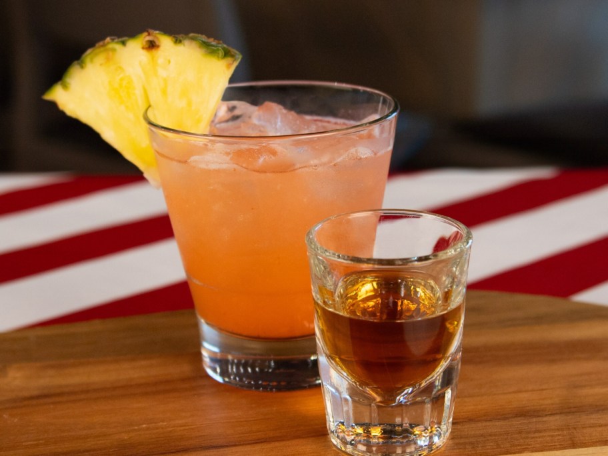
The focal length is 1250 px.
Input: The length of the glass rim @ <297, 135> is what?
A) 15.7 cm
B) 8.7 cm
C) 4.8 cm
Output: B
Input: In the real world, how wide is the pineapple wedge?
A) 2.2 cm
B) 6.9 cm
C) 1.2 cm
D) 3.9 cm
Output: B
Input: If I'm looking through this camera, how far away is the pineapple wedge?
A) 28.5 cm
B) 103.5 cm
C) 67.4 cm
D) 43.8 cm
Output: D
